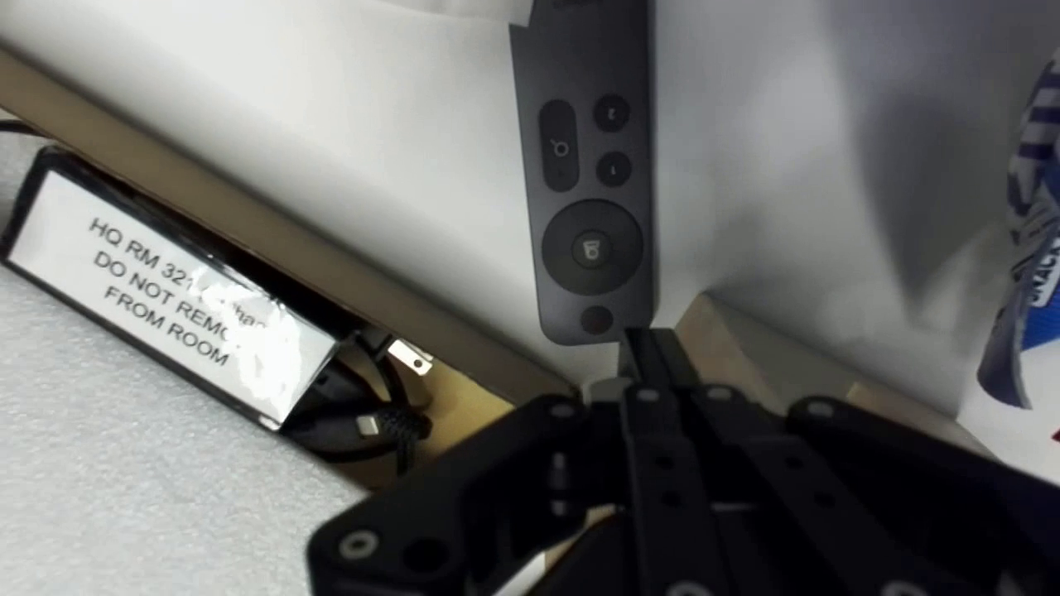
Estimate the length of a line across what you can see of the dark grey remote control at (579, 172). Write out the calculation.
True span ≈ 4.6 cm
Edge pixels: (525, 173), (652, 171)
Span in the image = √((652 − 525)² + (173 − 171)²) = 127 px
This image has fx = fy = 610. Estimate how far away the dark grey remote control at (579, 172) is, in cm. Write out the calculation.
Depth = focal length × true span / span in the image = 610 × 4.6 / 127 = 22.1 cm
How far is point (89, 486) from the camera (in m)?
0.206
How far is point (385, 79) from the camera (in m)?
0.211
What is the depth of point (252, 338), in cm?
20.9
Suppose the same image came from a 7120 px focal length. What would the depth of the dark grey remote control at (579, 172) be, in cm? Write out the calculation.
Depth = focal length × true span / span in the image = 7120 × 4.6 / 127 = 257.9 cm
